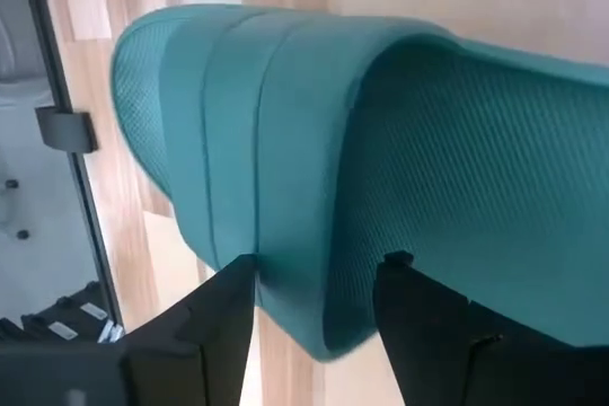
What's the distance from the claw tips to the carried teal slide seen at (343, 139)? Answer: 45 mm
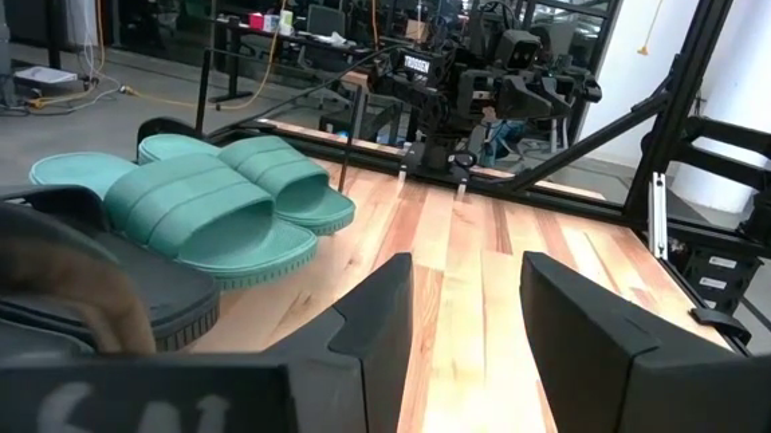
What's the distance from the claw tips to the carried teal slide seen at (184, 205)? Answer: 270 mm
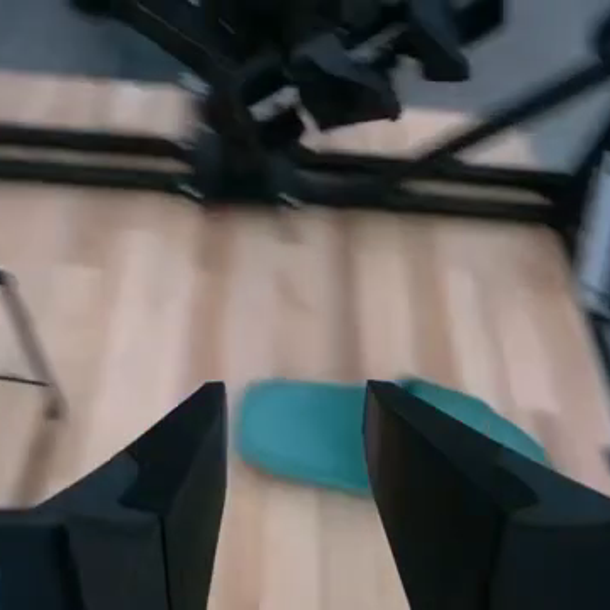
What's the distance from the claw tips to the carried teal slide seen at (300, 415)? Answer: 345 mm
